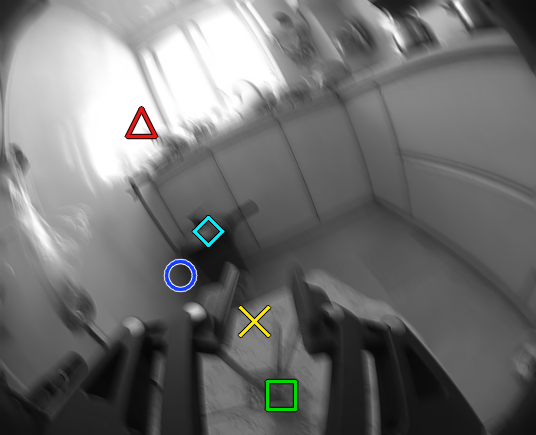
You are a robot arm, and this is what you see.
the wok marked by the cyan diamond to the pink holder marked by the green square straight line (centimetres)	81.9
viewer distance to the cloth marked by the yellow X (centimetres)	50.8
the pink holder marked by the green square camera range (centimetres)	23.6
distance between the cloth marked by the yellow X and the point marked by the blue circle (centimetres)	67.2
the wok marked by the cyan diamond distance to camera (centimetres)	96.6
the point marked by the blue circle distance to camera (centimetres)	102.7
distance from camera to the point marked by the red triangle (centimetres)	117.4
